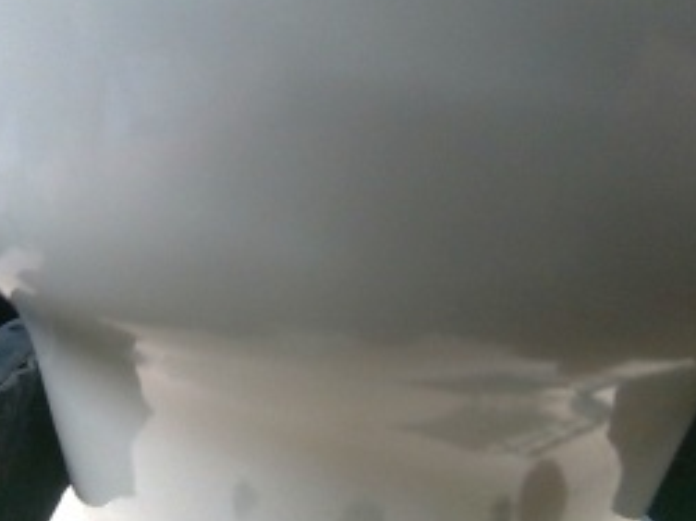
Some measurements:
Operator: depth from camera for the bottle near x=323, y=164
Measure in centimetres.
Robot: 4.3
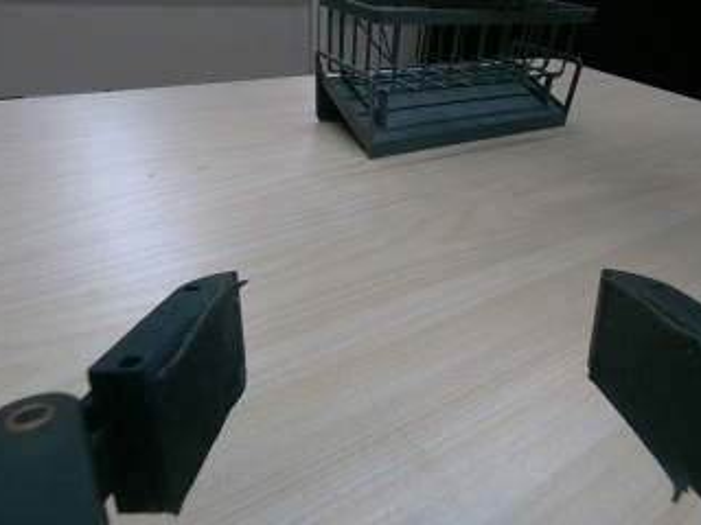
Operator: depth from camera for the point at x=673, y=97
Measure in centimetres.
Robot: 61.0
